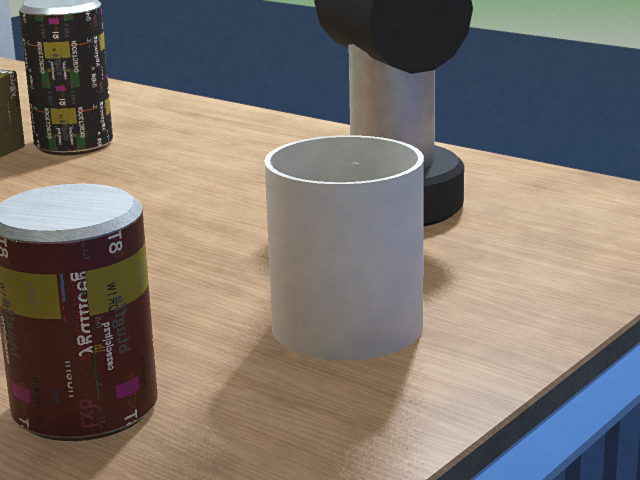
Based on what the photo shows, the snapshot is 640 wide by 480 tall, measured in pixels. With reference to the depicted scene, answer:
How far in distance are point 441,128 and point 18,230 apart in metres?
3.88

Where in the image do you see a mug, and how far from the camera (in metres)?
[345, 245], 0.676 metres

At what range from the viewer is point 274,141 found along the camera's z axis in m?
1.08

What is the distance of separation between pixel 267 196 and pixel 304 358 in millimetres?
91

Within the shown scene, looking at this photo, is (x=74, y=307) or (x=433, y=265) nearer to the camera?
(x=74, y=307)

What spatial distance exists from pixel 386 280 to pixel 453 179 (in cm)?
21.6

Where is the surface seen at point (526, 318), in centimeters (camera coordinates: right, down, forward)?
(11.9, 4.5, 74.5)

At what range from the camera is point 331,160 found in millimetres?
747

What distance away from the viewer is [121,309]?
61.0 cm

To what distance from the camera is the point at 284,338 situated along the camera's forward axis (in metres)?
0.72

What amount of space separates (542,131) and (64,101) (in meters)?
3.45

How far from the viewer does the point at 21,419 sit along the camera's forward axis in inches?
24.81

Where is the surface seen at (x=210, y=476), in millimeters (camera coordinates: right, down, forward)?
(-51, 109, 594)

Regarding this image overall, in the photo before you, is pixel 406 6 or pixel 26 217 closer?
pixel 26 217

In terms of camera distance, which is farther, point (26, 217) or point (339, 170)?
point (339, 170)

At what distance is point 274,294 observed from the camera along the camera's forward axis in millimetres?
716

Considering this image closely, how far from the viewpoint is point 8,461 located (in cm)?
61.1

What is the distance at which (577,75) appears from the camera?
5.04m
